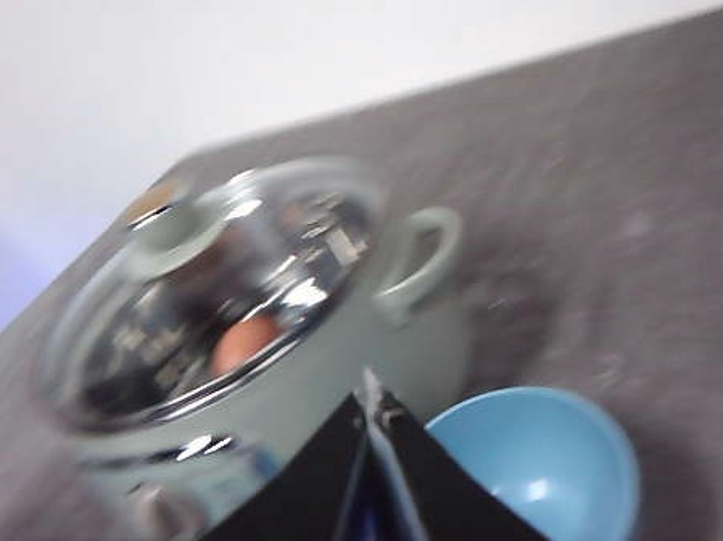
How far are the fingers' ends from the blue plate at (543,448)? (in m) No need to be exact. 0.25 meters
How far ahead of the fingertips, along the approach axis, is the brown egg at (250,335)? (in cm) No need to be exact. 30 centimeters
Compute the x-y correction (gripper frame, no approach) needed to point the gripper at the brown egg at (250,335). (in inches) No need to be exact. left 3 inches / down 5 inches
